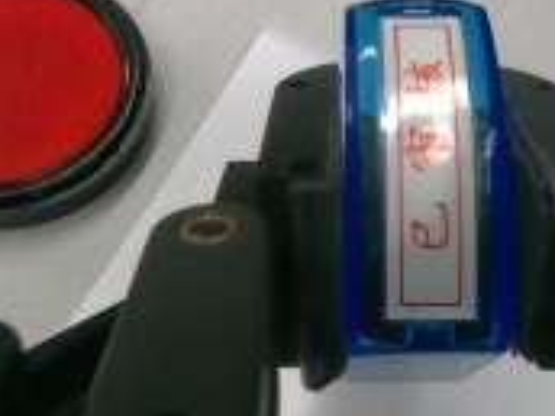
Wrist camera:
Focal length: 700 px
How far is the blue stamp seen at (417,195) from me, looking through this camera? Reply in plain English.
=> It's 9.4 cm away.
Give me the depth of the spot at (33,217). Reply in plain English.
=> Roughly 16.9 cm.
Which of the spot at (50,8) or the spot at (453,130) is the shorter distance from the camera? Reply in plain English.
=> The spot at (453,130), by the look of it.
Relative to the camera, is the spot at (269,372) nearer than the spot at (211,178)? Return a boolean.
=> True
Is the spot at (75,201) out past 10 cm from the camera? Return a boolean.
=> True
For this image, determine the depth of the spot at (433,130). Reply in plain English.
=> About 9.5 cm.
